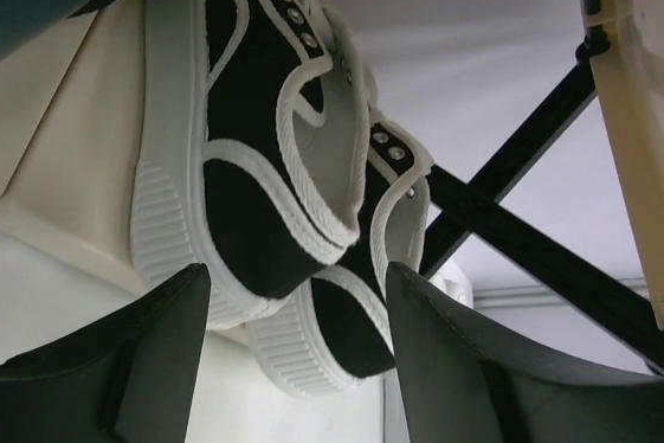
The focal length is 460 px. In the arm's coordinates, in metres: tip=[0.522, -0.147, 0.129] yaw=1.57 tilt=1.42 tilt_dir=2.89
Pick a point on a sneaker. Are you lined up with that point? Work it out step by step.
Sneaker: at (251, 184)
Where the gripper would land if lowered straight down: (89, 309)
Error right in the picture ≈ -0.005 m, after correcting for the viewing angle (in raw pixels, the point is right of the landing spot)
Error up in the picture ≈ 0.035 m
Picture right, in the arm's axes = (cos(yaw), sin(yaw)) = (cos(1.57), sin(1.57)) = (0.001, 1.000)
Picture up, in the arm's axes = (-sin(yaw), cos(yaw)) = (-1.000, 0.001)
Move = error right · picture right + error up · picture up = -0.005 · (0.001, 1.000) + 0.035 · (-1.000, 0.001) = (-0.035, -0.005) m
Target = tip + move = (0.522, -0.147) + (-0.035, -0.005) = (0.487, -0.152) m
Length of the move = √((-0.035)² + (-0.005)²) = 0.035 m
Lined up (within 0.02 m)? 0.035 ≥ 0.02, so no
